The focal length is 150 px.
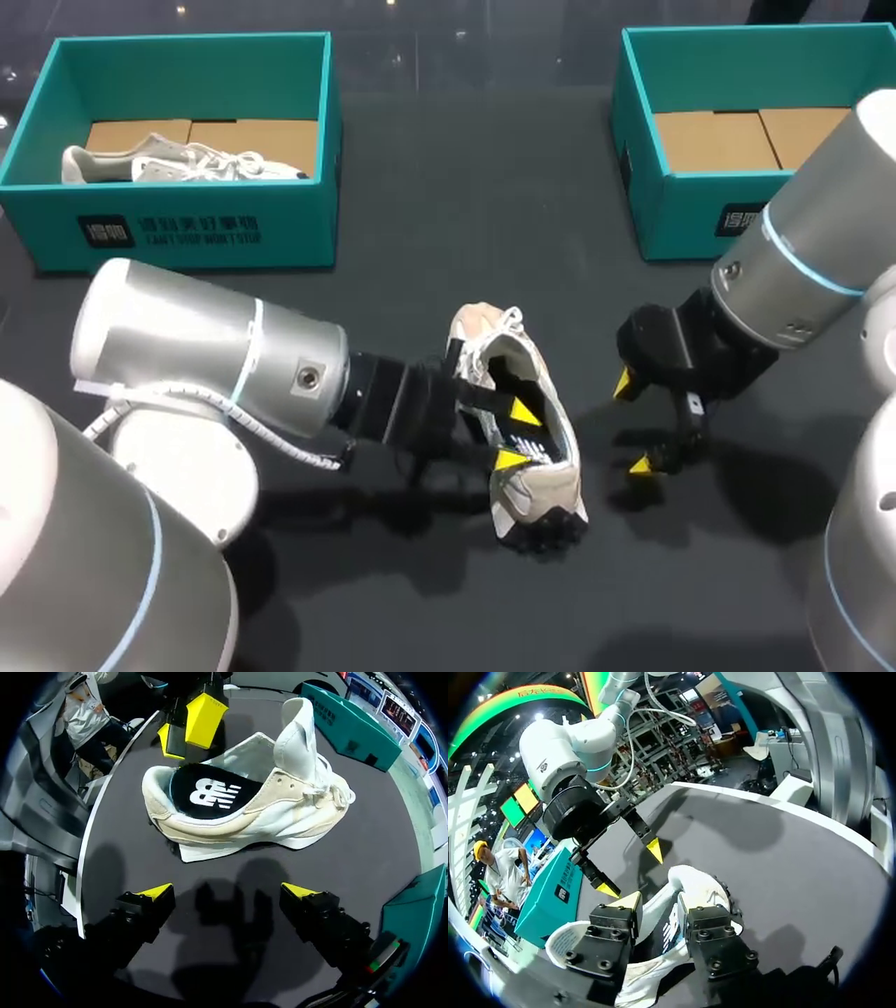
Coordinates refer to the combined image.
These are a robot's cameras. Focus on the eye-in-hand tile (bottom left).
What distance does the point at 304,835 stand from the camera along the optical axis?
0.161 m

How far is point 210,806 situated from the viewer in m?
0.138

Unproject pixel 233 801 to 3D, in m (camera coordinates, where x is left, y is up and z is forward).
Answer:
(-0.006, 0.030, 0.144)

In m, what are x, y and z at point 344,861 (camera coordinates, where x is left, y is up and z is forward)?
(-0.187, -0.046, 0.179)

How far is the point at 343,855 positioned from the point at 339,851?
11 mm

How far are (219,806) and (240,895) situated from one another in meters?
0.112

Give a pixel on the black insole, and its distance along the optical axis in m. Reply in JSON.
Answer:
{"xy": [206, 792], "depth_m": 0.143}

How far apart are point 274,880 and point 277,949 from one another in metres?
0.100

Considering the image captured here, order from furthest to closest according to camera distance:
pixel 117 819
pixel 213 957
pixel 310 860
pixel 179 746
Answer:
pixel 117 819 → pixel 310 860 → pixel 213 957 → pixel 179 746

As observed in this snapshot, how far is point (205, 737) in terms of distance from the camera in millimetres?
97

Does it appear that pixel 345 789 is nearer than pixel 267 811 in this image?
No

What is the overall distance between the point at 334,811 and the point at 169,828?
18.9 cm

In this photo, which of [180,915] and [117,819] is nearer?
[180,915]

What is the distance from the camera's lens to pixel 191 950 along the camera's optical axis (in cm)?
14.8

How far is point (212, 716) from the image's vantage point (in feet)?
0.295

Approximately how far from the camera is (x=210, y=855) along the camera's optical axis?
0.187m

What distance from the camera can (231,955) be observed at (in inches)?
5.63

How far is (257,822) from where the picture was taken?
0.124m
